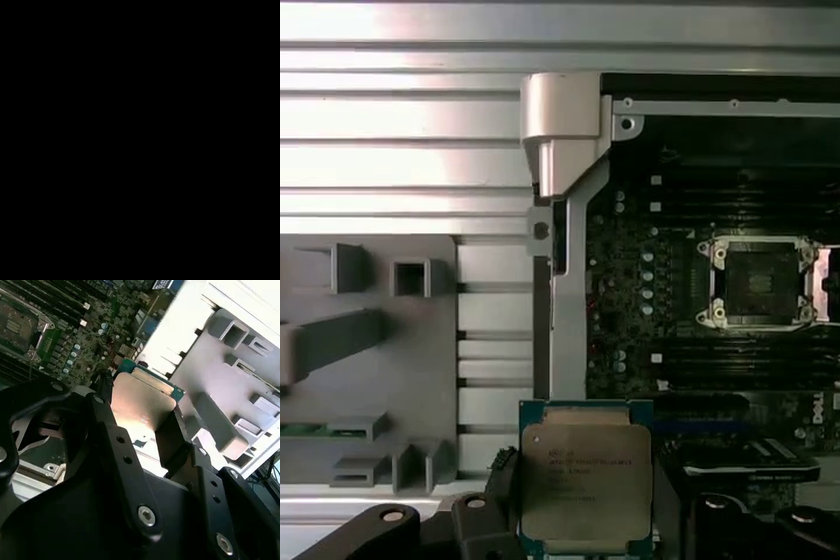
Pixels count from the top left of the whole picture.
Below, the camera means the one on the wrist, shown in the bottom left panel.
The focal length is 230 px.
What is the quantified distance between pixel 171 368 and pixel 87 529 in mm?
347

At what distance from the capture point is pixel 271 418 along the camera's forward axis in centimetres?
43.6

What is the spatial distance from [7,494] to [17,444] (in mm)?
29

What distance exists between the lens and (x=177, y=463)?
0.427 feet

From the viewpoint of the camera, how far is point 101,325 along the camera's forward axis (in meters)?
0.321

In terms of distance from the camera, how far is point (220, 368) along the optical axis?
0.383m

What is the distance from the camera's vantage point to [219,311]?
341 mm

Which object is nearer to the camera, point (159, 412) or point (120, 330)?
point (159, 412)

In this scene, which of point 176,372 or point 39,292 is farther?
point 176,372

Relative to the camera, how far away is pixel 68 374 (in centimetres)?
35.3

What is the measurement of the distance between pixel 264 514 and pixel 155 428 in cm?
8.3

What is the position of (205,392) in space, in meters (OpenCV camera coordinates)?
(0.111, -0.047, 0.402)

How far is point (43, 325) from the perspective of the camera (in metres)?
0.314

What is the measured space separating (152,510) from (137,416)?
9.3 centimetres

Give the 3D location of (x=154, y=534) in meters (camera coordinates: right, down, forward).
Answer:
(0.004, 0.030, 0.062)

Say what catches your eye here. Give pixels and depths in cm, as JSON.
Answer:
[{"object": "cpu", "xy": [141, 404], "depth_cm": 15.1}]

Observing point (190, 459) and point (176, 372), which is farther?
point (176, 372)

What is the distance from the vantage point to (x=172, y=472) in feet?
0.425
